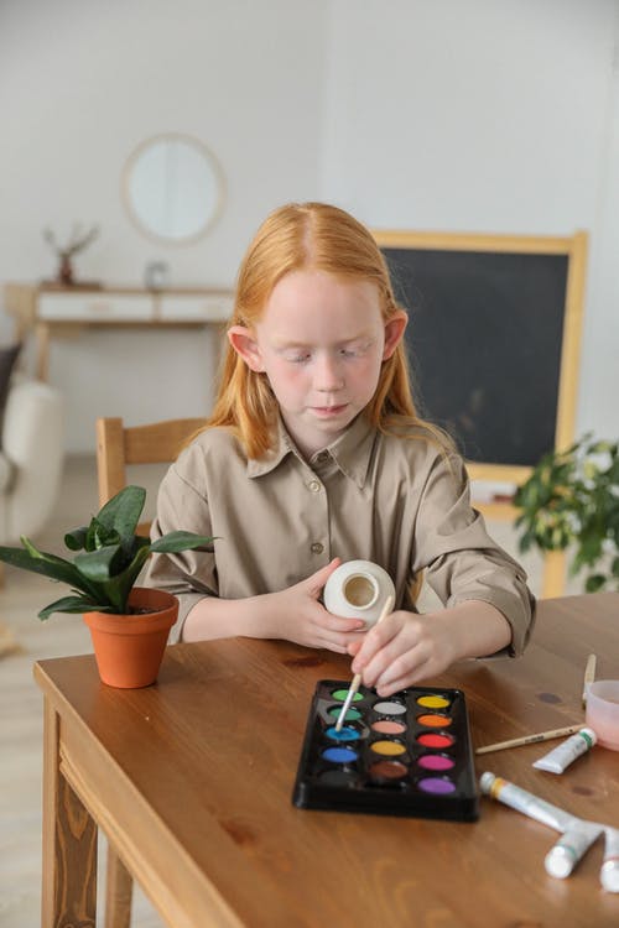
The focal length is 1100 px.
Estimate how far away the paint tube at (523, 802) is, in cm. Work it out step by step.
Endpoints: (480, 779), (572, 826)
Actual size ≈ 8.2 cm
Apparent size = √((572 − 480)² + (826 − 779)²) = 103 px
Distance from the camera = focal length × actual size ÷ apparent size = 1100 × 8.2 ÷ 103 = 87.6 cm
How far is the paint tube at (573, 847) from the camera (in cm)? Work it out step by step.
Endpoints: (592, 823), (551, 876)
Actual size ≈ 4.9 cm
Apparent size = √((592 − 551)² + (876 − 823)²) = 67 px
Distance from the camera = focal length × actual size ÷ apparent size = 1100 × 4.9 ÷ 67 = 80.4 cm
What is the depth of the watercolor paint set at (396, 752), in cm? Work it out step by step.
Endpoints: (300, 753), (474, 753)
Actual size ≈ 14.5 cm
Apparent size = 474 − 300 = 174 px
Distance from the camera = focal length × actual size ÷ apparent size = 1100 × 14.5 ÷ 174 = 91.7 cm
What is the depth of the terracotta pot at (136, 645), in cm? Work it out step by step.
Endpoints: (133, 588), (133, 689)
Actual size ≈ 9.8 cm
Apparent size = 689 − 588 = 101 px
Distance from the camera = focal length × actual size ÷ apparent size = 1100 × 9.8 ÷ 101 = 106.7 cm
